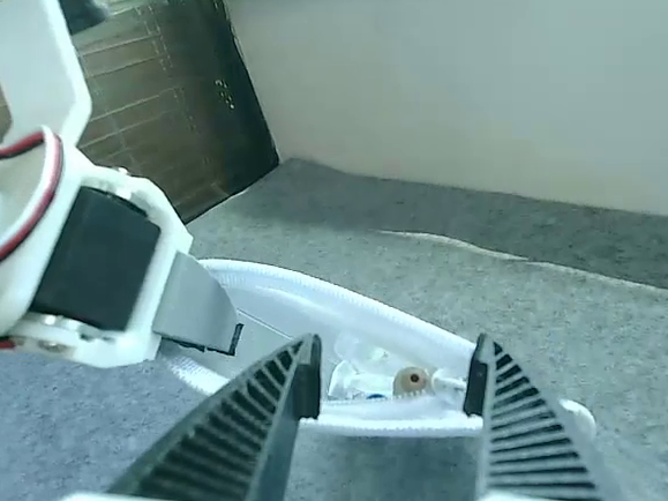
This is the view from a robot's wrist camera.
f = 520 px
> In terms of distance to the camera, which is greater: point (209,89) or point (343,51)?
Point (209,89).
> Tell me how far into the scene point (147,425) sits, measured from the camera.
394 millimeters.
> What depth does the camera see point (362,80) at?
585 millimeters.
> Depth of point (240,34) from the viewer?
690 millimeters.
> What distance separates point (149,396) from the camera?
420 millimeters.
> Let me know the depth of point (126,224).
138 millimeters.
